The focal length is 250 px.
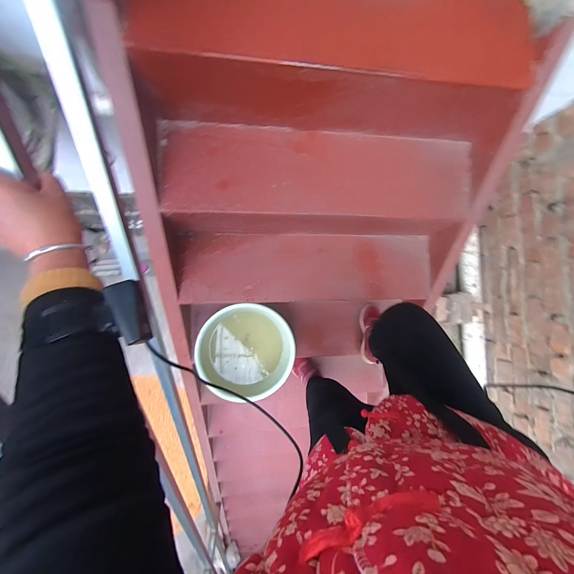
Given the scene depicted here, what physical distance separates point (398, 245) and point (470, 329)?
18.93 inches

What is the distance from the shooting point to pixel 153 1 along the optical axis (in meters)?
0.47

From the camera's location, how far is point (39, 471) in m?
0.18

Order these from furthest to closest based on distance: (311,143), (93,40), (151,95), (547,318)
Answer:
(547,318)
(311,143)
(151,95)
(93,40)

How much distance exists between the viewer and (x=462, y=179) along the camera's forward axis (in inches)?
29.40

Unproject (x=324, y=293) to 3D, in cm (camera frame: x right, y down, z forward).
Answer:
(13.7, 2.5, 90.5)

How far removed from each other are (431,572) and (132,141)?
74.8 cm

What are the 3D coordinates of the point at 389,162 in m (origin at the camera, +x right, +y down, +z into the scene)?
(0.295, -0.359, 0.723)

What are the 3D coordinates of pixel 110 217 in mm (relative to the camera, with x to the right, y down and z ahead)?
(-319, -125, 452)

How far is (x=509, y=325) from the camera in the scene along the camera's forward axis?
3.039 feet

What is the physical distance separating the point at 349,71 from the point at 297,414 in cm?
131.0

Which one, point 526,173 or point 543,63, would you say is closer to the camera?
point 543,63

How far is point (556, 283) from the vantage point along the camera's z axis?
2.599 ft

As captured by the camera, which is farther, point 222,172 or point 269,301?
point 269,301

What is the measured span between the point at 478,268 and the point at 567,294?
0.916ft

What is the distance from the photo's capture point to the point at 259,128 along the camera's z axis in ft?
2.19

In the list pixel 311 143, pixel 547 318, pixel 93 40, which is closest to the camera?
pixel 93 40

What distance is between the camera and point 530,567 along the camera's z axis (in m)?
0.12

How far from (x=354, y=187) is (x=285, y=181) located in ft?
0.66

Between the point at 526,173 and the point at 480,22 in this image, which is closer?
the point at 480,22

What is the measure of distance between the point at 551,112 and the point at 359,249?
71.3 cm

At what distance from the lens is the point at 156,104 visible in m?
0.58

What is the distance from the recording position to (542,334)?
2.714ft
